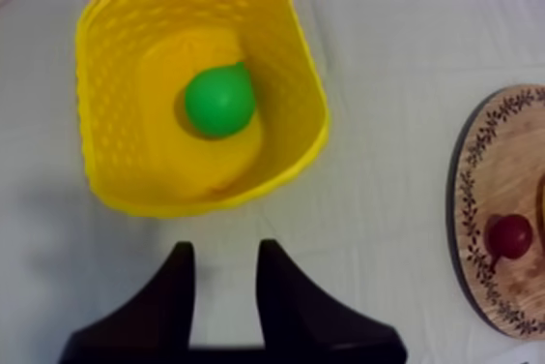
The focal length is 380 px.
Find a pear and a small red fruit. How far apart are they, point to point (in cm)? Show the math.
Pear: at (219, 100), depth ≈ 33.7 cm
Small red fruit: at (509, 236), depth ≈ 30.7 cm
Difference across the image ≈ 33.6 cm
Depth difference = 33.7 − 30.7 = 3.0 cm
Total distance = √(difference across the image² + depth difference²) = √(33.6² + 3.0²) = 33.7 cm
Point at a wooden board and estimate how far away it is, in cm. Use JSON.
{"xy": [475, 184], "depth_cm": 34.6}
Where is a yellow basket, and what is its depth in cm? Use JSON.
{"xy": [103, 145], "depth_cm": 30.2}
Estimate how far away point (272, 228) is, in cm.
37.7
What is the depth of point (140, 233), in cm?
38.7
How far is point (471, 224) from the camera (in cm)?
34.1
